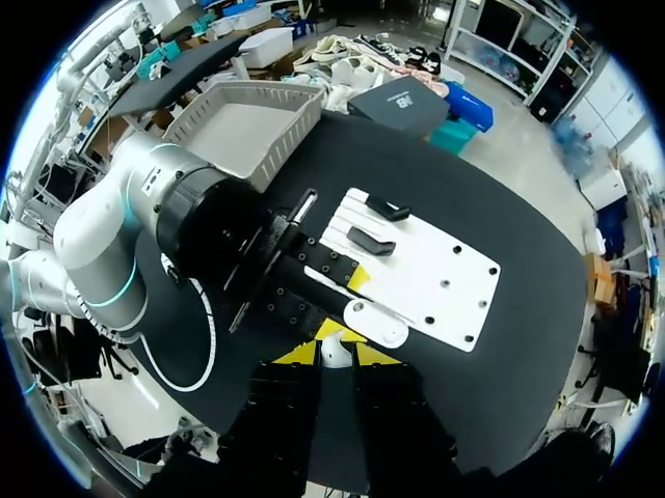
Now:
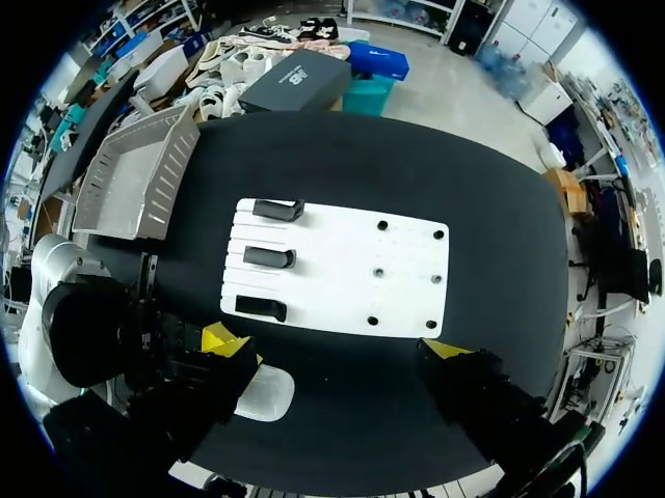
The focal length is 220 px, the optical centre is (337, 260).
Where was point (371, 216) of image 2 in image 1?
[451, 239]
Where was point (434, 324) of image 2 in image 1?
[471, 339]
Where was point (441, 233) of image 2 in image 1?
[494, 271]
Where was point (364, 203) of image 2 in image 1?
[446, 227]
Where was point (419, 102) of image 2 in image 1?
[490, 154]
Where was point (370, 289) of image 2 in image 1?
[436, 294]
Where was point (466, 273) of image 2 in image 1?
[503, 308]
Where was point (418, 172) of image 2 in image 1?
[490, 218]
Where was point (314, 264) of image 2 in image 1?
[399, 259]
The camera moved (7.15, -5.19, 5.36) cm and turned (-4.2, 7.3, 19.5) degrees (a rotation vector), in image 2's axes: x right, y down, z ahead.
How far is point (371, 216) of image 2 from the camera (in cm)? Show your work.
Same point in image 1: (451, 239)
Lens distortion: too large to triangulate
Depth by eye ≈ 27.9 cm
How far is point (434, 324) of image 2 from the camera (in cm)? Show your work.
Same point in image 1: (471, 339)
Lens distortion: too large to triangulate
Depth by eye ≈ 25.8 cm
